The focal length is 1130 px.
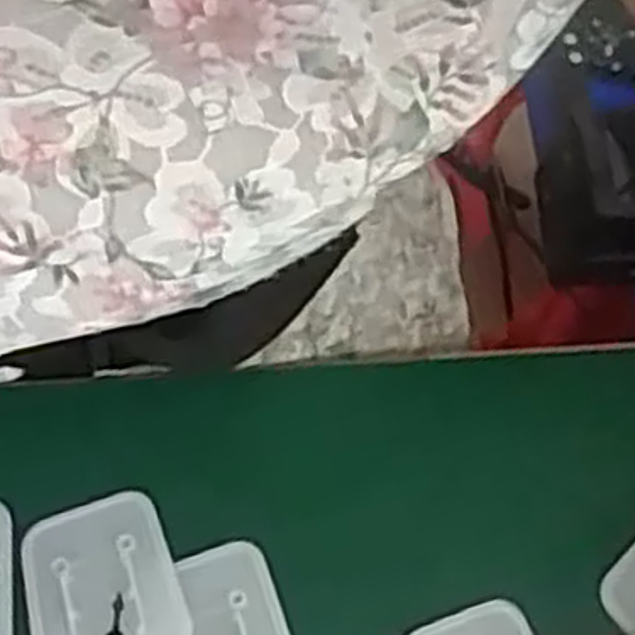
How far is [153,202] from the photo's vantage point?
25.9 centimetres

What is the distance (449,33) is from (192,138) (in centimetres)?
6.2

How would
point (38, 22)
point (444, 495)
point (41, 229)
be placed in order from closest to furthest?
point (38, 22), point (41, 229), point (444, 495)

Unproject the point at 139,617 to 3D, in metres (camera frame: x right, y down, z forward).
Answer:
(-0.053, 0.090, 0.353)

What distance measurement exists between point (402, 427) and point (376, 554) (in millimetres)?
52

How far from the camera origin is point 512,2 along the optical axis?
0.23 meters

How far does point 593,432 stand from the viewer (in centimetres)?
43.6

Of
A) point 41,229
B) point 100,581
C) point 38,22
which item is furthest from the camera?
point 100,581

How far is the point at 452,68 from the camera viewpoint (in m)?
0.24

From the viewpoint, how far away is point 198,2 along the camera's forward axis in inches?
8.95

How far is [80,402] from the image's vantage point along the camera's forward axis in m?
0.47

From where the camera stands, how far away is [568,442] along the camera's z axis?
44.1 centimetres

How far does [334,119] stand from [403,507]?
244 millimetres

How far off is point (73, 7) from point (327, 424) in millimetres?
272

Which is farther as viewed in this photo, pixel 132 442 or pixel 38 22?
pixel 132 442

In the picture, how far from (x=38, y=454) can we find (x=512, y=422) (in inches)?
7.36

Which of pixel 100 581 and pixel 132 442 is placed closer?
pixel 100 581

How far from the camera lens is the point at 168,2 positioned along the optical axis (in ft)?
0.75

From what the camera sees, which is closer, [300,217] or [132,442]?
[300,217]

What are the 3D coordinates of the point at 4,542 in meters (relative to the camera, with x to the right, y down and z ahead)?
(-0.098, 0.070, 0.369)

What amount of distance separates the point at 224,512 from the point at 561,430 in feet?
0.46

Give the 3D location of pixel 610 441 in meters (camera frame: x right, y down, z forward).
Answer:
(0.113, 0.048, 0.432)

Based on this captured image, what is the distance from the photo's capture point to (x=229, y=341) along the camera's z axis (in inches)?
15.47
